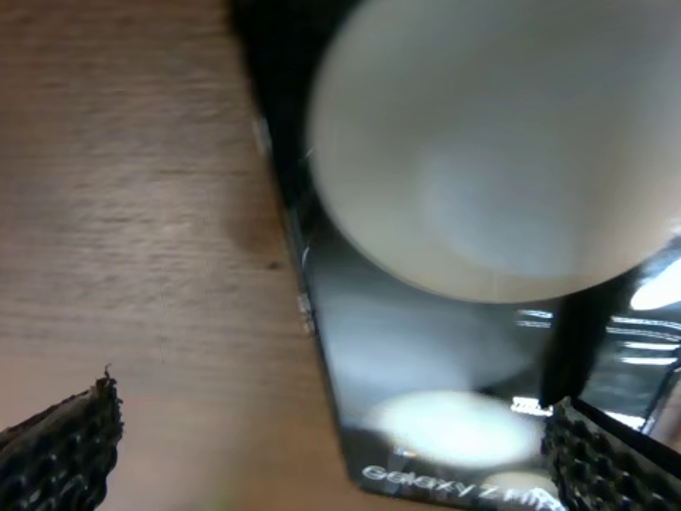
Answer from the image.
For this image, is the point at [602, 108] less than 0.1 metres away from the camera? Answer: yes
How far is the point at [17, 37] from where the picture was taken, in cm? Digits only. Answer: 8.1
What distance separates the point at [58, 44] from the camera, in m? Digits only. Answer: 0.080
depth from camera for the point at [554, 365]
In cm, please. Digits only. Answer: 9.2
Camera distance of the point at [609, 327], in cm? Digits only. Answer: 8.3
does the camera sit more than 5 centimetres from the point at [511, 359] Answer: yes
